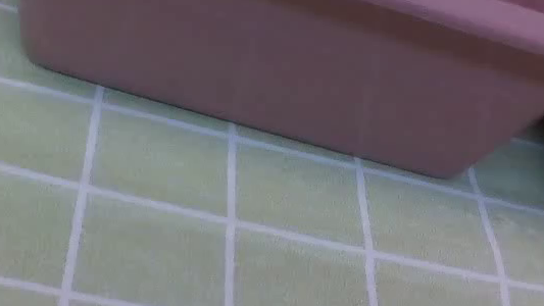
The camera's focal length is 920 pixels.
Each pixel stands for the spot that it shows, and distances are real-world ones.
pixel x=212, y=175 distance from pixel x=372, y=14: 8 cm
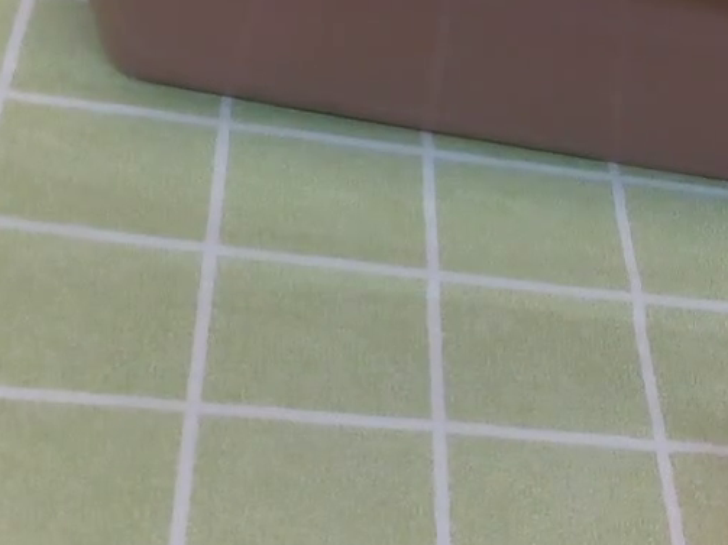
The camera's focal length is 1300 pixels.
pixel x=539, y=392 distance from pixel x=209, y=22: 11 cm
